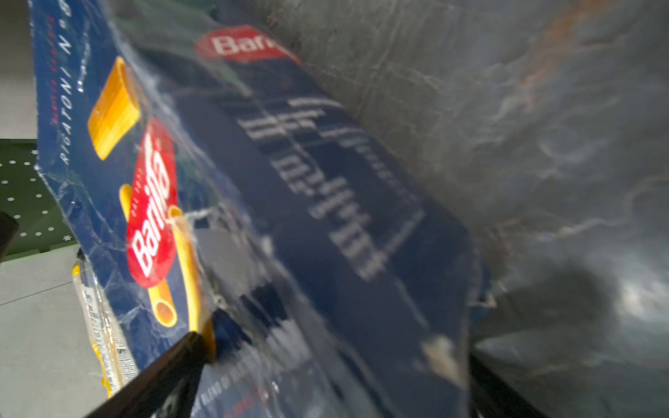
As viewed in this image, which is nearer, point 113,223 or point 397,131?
point 397,131

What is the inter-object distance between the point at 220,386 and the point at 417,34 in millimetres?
137

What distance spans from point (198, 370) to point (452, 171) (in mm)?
114

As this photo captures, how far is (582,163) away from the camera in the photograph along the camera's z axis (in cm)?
6.3

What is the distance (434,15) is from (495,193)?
0.186ft

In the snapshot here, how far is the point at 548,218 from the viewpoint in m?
0.07

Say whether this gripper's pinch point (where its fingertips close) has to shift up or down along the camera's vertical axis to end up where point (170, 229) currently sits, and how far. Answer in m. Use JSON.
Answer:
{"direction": "up", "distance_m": 0.043}

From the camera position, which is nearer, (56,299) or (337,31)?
(337,31)

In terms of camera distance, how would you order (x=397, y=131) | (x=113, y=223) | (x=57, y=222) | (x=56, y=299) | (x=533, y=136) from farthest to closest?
(x=56, y=299) → (x=57, y=222) → (x=113, y=223) → (x=397, y=131) → (x=533, y=136)

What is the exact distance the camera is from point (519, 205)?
7.2cm

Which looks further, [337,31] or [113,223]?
[113,223]

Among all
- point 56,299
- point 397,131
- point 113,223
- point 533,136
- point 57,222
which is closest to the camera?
point 533,136

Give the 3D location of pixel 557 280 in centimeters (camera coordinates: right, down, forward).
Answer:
(7.2, 2.0, 7.1)

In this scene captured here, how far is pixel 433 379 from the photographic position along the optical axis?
52mm

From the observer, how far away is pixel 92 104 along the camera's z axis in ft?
0.33

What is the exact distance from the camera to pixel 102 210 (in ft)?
0.39

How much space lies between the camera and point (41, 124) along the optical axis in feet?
0.41

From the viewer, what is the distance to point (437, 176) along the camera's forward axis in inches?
3.29

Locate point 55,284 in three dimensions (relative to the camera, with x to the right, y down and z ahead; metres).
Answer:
(-0.695, 0.186, 0.615)

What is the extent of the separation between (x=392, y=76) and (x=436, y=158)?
0.03 meters

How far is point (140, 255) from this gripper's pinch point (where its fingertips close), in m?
0.09

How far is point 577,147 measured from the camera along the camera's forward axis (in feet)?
0.21

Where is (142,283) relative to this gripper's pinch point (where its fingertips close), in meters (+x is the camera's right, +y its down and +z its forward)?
(-0.083, -0.017, 0.017)

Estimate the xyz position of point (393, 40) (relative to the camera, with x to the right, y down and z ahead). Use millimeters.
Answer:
(26, -56, 82)

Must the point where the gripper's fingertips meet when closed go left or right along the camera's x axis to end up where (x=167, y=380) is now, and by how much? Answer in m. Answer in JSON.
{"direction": "left", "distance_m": 0.045}

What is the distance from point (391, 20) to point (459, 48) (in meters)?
0.03

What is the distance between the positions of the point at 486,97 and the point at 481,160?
0.70 inches
